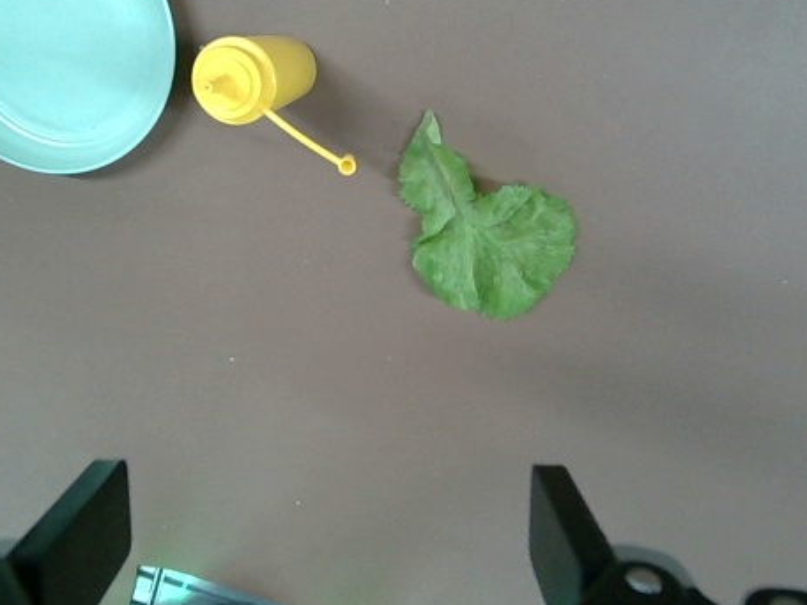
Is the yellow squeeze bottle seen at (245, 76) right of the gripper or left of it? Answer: left
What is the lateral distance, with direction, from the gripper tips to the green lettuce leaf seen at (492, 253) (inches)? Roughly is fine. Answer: right by 4 in
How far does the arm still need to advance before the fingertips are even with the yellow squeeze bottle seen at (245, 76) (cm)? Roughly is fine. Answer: 21 cm
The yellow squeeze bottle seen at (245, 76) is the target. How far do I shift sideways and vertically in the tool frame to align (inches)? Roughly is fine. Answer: left by 2 in and up by 5 in
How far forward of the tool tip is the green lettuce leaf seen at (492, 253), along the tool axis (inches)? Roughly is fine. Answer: 14 in
